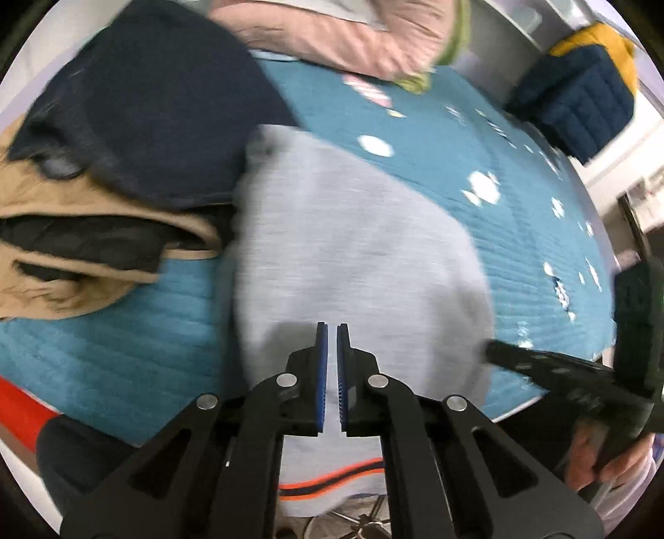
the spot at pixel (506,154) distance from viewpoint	52 cm.
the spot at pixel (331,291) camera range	14 cm.
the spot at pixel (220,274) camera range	17 cm.
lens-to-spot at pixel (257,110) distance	18 cm.
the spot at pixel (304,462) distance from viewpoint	11 cm.
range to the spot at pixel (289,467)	11 cm.
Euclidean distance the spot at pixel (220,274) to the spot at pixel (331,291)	8 cm.
